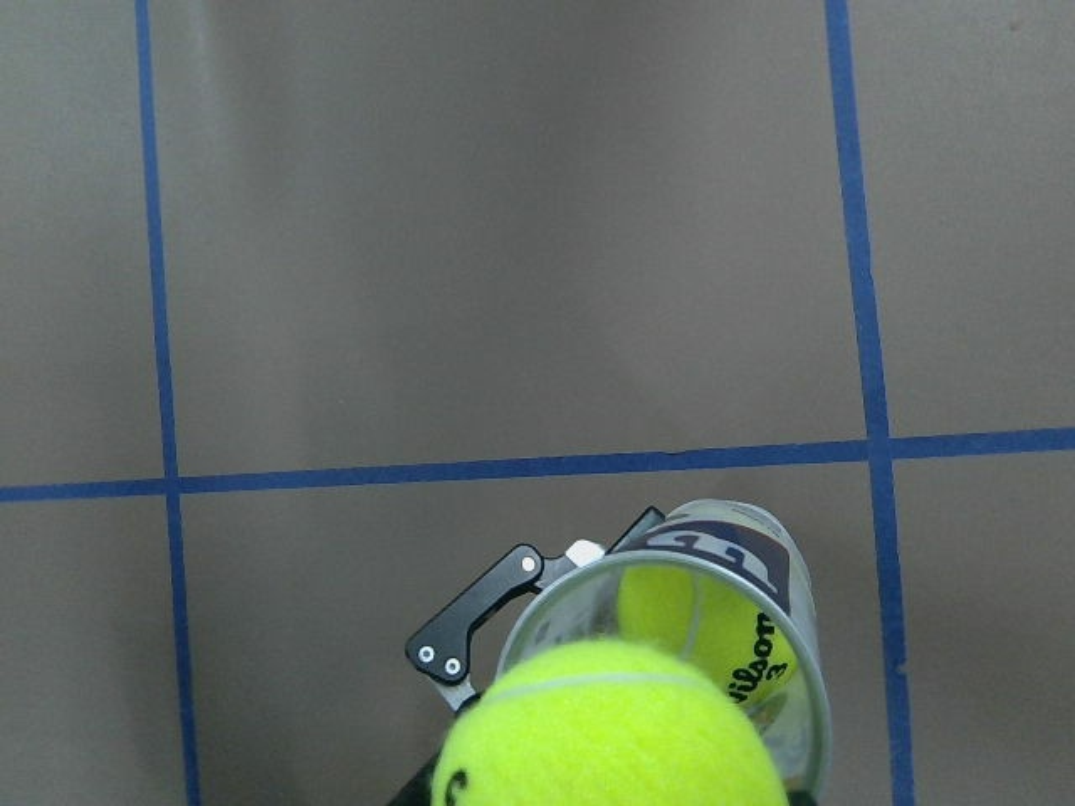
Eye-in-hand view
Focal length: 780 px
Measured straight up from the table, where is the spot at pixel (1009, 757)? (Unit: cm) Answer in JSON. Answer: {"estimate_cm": 0.0}
